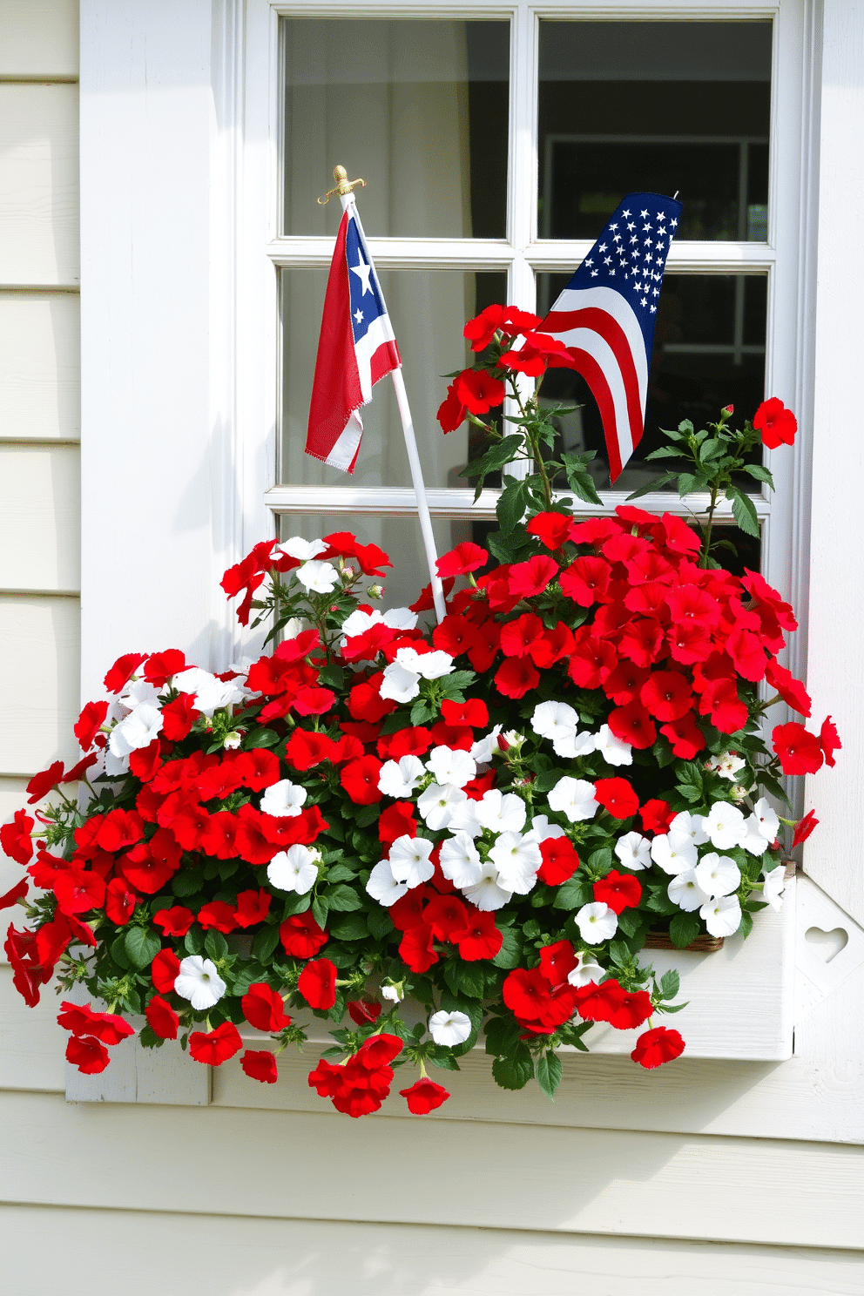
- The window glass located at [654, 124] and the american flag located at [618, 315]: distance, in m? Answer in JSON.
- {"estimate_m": 0.34}
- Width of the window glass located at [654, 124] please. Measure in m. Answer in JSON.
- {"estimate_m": 0.25}
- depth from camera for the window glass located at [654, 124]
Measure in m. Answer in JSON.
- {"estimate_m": 1.80}
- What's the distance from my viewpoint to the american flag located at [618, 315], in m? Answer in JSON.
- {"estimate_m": 1.59}
